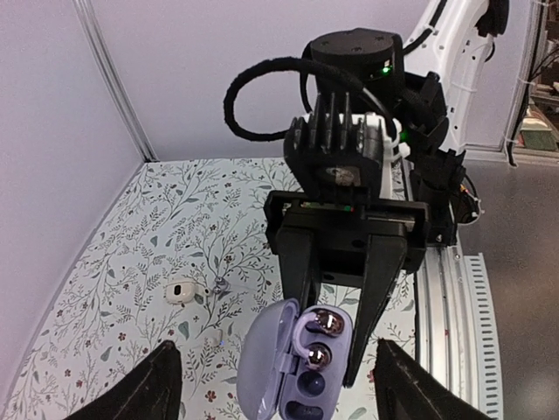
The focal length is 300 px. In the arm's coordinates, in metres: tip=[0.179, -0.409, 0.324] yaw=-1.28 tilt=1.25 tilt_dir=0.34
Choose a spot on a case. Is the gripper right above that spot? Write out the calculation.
Case: pixel (274, 378)
Going straight down, the gripper lands at: (290, 380)
Gap right in the image ≈ -0.007 m
Gap up in the image ≈ 0.000 m
Image right, in the arm's axes = (cos(yaw), sin(yaw)) = (cos(-1.28), sin(-1.28)) = (0.287, -0.958)
Image up, in the arm's axes = (-sin(yaw), cos(yaw)) = (0.958, 0.287)
Move = gap right × image right + gap up × image up = -0.007 × (0.287, -0.958) + 0.000 × (0.958, 0.287) = (-0.002, 0.007) m
Goal = tip + move = (0.179, -0.409) + (-0.002, 0.007) = (0.177, -0.402) m
Length of the move = √((-0.002)² + 0.007²) = 0.007 m
Lined up (within 0.02 m)? 0.007 < 0.02, so yes
